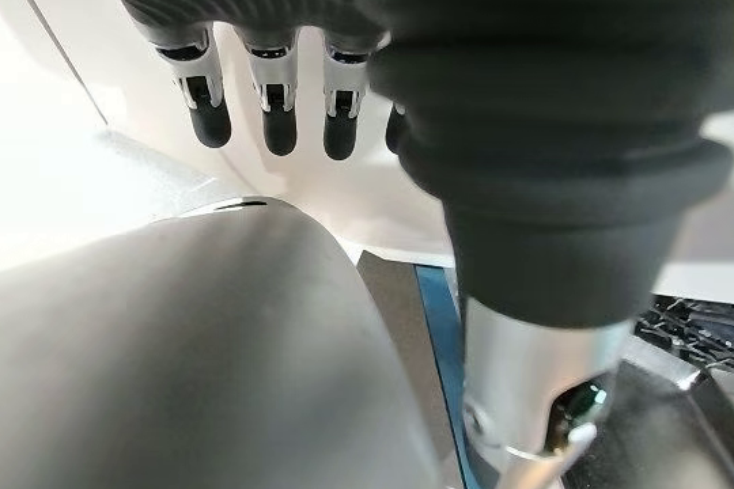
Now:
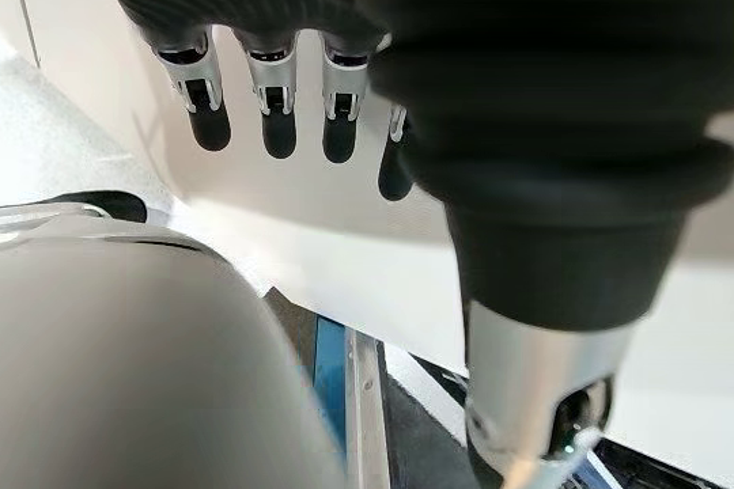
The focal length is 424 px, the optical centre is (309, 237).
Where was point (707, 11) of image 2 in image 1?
on the gripper
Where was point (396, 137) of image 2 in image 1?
out of view
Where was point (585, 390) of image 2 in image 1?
on the gripper
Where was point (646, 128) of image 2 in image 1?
on the gripper
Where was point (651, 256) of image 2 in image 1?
on the gripper
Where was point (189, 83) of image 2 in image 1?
on the gripper
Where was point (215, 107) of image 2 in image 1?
on the gripper
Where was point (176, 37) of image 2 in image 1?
on the gripper
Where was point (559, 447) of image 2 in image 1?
on the gripper
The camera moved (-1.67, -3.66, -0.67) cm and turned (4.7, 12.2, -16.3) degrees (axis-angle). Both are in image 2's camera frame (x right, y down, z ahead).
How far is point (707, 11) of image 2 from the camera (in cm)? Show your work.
In image 1: it moves with the camera, so can't triangulate
Depth by eye ≈ 4.5 cm
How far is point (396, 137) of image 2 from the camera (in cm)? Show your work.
In image 1: out of view, so can't triangulate
Depth by eye ≈ 17.4 cm
